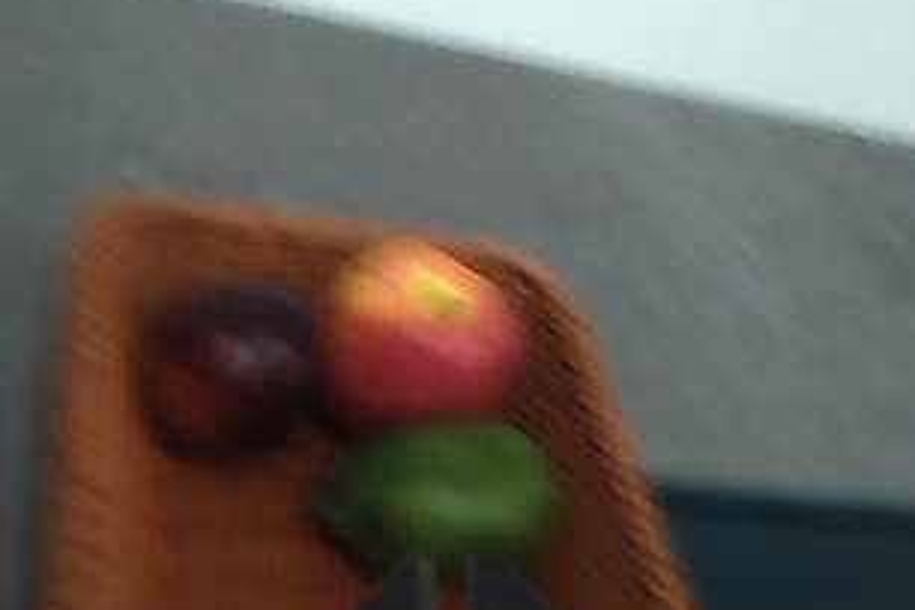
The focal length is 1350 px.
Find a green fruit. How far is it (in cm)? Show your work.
Location: (441, 491)
Edge pixels: (320, 526), (552, 470)
Size in the image = sqrt((552 - 320)^2 + (526 - 470)^2) = 239 px
Real size ≈ 8.0 cm
Depth = focal length * real size / size in the image = 1350 * 8.0 / 239 = 45.2 cm
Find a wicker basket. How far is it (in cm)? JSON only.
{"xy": [195, 587], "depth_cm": 43.2}
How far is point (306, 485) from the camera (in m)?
0.481
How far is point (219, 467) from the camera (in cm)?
47.3
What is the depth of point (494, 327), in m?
0.480
